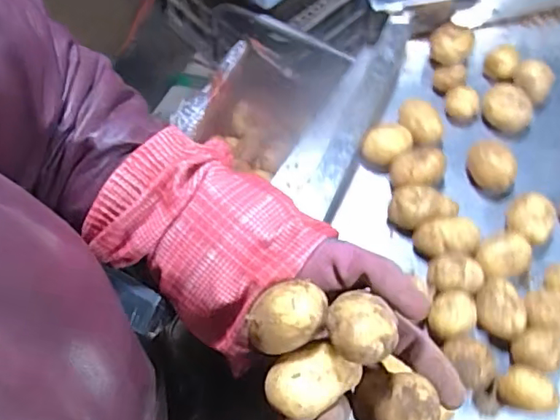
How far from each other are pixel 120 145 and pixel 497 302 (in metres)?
0.331

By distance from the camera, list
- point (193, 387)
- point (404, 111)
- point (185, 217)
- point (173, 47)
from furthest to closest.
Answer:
point (173, 47) > point (193, 387) > point (404, 111) > point (185, 217)

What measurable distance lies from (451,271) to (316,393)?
0.216m

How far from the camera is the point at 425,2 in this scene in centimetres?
60.1

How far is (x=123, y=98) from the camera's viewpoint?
39.1 cm

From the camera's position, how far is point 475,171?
53.7cm

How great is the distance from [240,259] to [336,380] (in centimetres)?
9.4

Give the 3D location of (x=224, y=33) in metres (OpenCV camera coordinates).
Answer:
(-0.145, -0.462, 1.498)

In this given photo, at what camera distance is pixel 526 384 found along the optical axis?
42.9cm

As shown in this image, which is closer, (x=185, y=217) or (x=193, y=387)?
(x=185, y=217)

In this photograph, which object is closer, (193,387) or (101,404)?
(101,404)

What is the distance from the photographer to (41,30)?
328 mm

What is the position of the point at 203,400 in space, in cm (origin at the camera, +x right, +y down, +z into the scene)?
(-15.1, 37.5, 104.7)

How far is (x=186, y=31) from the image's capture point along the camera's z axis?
1601 millimetres

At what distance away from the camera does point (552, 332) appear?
45.1 centimetres

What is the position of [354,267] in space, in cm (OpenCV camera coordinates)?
(4.4, 3.5, 32.8)

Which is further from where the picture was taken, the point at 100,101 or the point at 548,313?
the point at 548,313

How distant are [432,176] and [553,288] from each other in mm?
147

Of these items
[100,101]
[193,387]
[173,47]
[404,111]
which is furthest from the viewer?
[173,47]

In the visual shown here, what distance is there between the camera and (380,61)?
0.565m

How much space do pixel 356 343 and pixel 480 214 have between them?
30.8 cm

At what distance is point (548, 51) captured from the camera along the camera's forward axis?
24.73 inches

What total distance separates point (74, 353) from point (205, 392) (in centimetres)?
83.4
